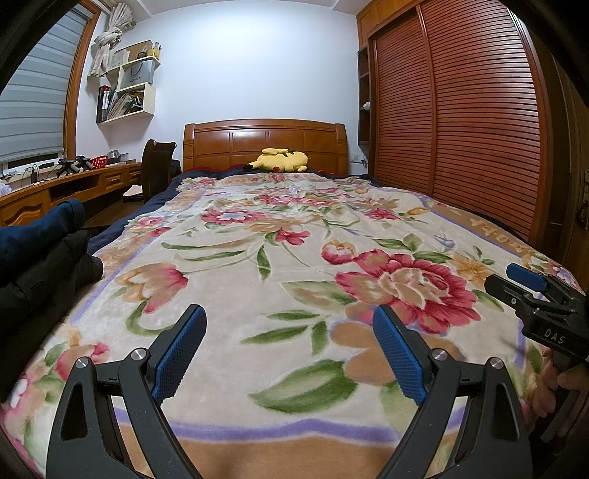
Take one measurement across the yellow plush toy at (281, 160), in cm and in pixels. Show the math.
True size: about 38.0 cm
Endpoints: (256, 159), (308, 162)
Apparent size = sqrt((308 - 256)^2 + (162 - 159)^2) = 52 px
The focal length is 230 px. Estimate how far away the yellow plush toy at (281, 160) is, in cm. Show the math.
Distance from the camera = focal length * true size / apparent size = 230 * 38.0 / 52 = 168.1 cm
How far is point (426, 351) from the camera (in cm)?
7.0
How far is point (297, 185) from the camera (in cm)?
131.3
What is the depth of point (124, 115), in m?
1.271
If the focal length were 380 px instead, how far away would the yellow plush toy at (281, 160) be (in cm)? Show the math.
Distance from the camera = focal length * true size / apparent size = 380 * 38.0 / 52 = 277.7 cm
